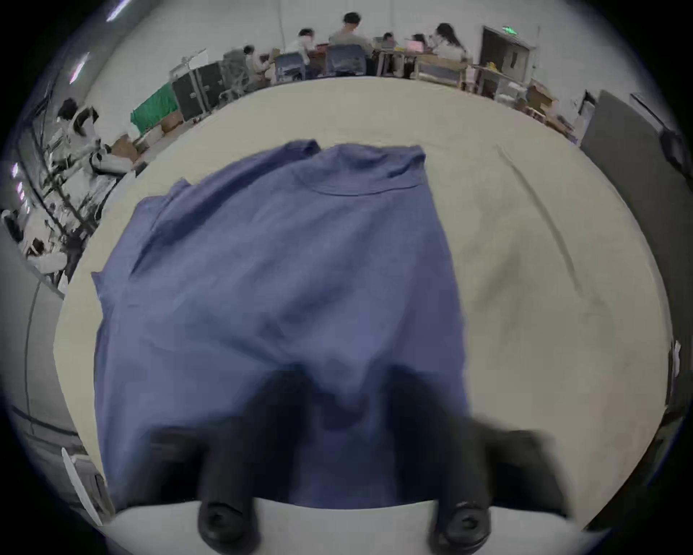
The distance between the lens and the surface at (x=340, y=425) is 12.0 centimetres.
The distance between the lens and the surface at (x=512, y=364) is 10.0 centimetres.
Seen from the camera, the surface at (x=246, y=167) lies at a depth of 19.9 centimetres.
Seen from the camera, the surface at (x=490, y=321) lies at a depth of 11.6 centimetres.
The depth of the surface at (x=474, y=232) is 15.3 centimetres.
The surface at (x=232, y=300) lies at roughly 14.9 centimetres from the camera.
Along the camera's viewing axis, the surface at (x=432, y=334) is 13.9 centimetres out.
